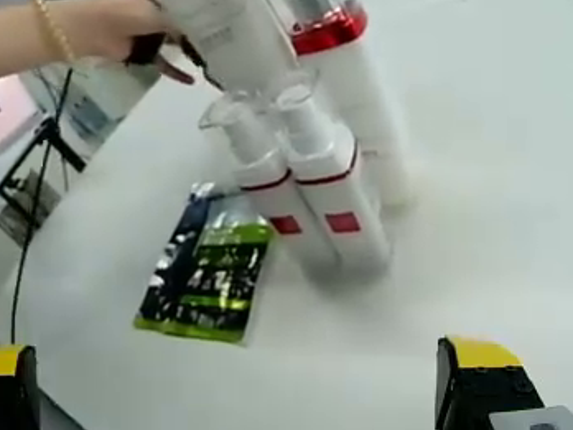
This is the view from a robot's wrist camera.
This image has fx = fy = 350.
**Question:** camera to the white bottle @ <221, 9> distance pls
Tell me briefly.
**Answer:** I'd say 159 millimeters.

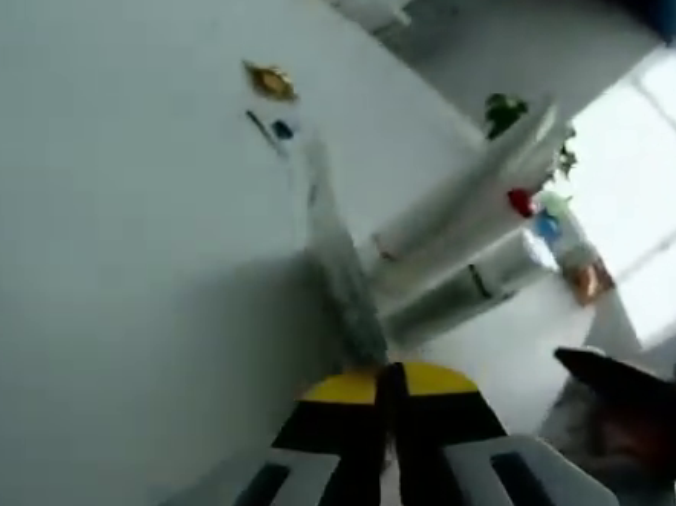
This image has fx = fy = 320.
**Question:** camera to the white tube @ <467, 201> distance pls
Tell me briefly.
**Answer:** I'd say 191 millimeters.

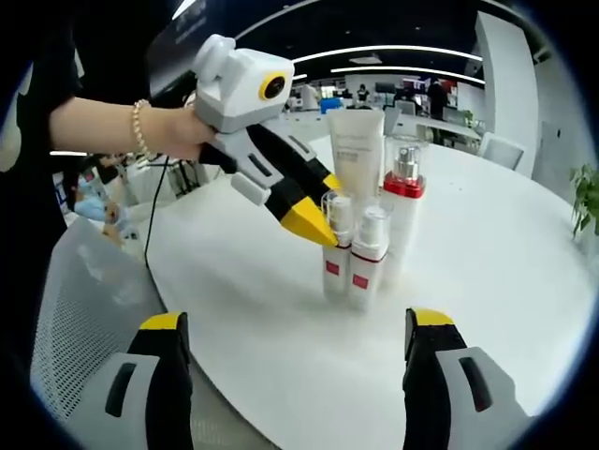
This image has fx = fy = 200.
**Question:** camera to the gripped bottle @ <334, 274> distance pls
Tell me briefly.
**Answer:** I'd say 191 millimeters.

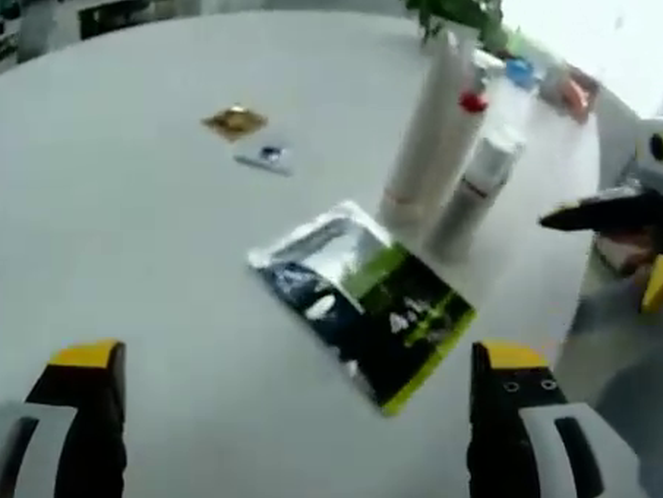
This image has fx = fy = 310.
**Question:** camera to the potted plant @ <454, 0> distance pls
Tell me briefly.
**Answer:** I'd say 643 millimeters.

